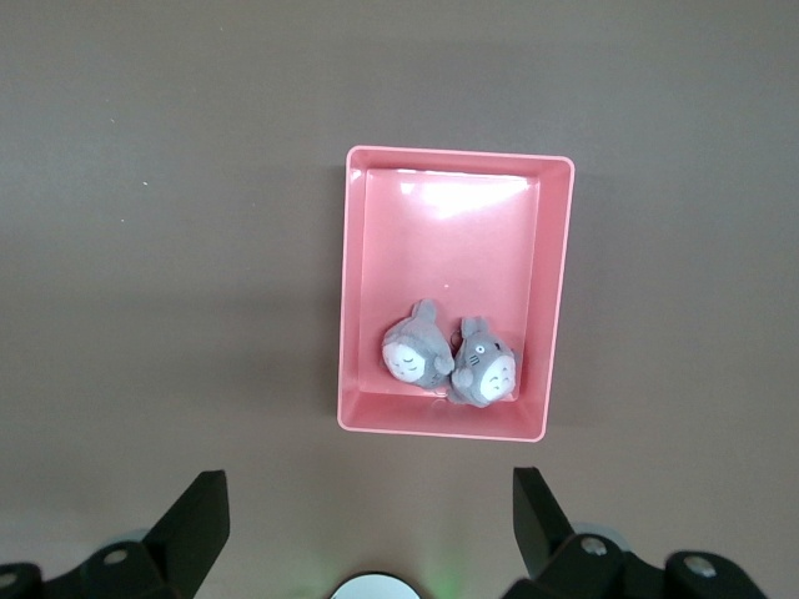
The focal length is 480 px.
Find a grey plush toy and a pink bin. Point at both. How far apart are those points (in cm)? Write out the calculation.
Grey plush toy: pixel (483, 377), depth ≈ 56.7 cm
Pink bin: pixel (462, 230), depth ≈ 61.6 cm
Offset across the image ≈ 18.1 cm
Depth offset = 61.6 − 56.7 = 4.9 cm
Distance = √(offset across the image² + depth offset²) = √(18.1² + 4.9²) = 18.8 cm
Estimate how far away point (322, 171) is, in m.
0.611
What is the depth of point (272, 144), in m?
0.607
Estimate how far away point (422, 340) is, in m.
0.573
